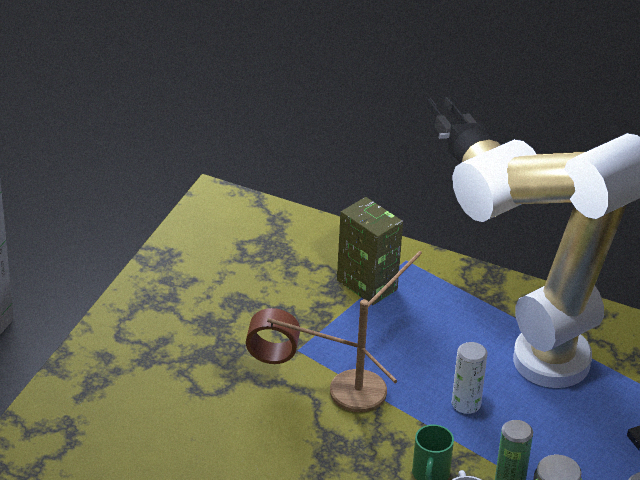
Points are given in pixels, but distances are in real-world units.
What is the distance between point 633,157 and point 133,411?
98.6 cm

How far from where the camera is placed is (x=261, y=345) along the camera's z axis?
10.997 feet

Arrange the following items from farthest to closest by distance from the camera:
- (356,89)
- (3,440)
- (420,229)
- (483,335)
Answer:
(356,89), (420,229), (483,335), (3,440)

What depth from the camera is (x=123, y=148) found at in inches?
194.68

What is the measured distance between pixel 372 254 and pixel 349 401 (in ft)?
0.995

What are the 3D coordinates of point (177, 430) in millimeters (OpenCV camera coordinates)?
(-251, 335, 3268)

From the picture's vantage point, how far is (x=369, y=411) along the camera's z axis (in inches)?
130.74

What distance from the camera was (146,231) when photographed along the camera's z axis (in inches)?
184.40

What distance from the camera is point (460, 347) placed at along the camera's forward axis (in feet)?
10.698

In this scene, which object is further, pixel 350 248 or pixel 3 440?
pixel 350 248

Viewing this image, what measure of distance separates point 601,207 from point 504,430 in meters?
0.407

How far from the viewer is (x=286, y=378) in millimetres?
3378

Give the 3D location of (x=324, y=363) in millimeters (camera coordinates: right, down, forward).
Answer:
(8, 227, 3411)

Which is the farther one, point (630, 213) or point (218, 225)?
point (630, 213)

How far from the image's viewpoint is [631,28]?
547.8cm

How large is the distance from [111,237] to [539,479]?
6.066 feet

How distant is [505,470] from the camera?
314.3cm
